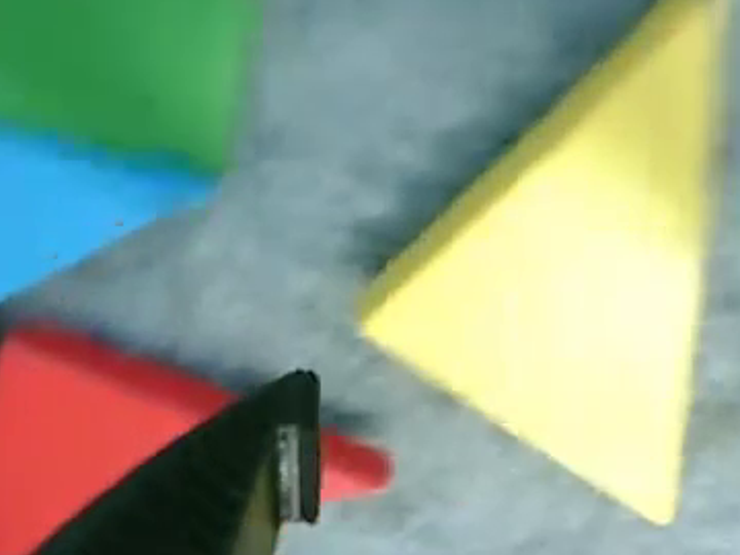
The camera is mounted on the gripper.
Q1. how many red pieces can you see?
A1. there's one red piece.

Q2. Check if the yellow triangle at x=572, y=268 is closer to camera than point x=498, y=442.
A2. Yes.

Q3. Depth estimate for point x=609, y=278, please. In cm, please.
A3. 12.9 cm.

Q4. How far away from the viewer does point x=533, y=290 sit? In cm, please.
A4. 13.1 cm.

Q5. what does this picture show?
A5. a close-up of colourful flat-sided blocks on a grey surface, with a dark gripper finger poking in from the bottom.

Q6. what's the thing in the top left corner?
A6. a green block

